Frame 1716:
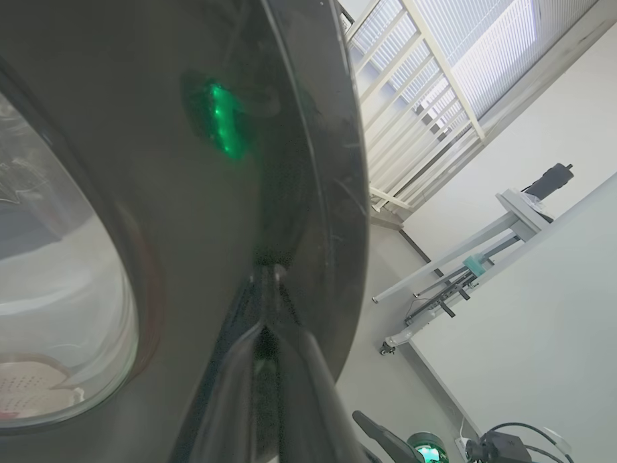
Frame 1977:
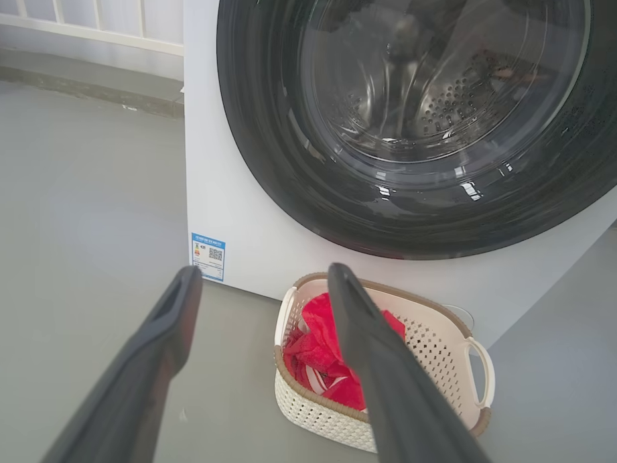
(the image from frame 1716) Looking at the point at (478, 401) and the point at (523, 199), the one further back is the point at (523, 199).
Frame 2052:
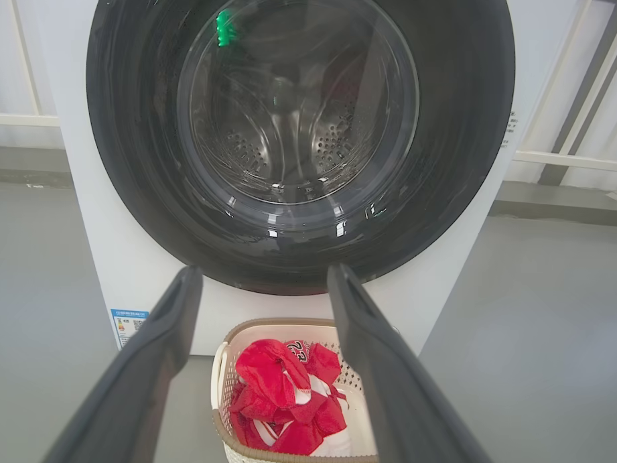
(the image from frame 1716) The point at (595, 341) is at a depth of 121cm.
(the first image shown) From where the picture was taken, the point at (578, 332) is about 124cm away.
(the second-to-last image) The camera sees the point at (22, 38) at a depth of 112cm.
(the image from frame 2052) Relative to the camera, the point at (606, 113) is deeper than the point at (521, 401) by 62cm.
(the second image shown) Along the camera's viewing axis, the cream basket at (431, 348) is 62cm out.
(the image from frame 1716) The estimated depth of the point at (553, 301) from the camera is 129cm.
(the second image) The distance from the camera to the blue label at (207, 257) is 60cm.
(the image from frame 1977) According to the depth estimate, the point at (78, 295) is 54cm from the camera.
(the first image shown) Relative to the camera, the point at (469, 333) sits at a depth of 142cm.
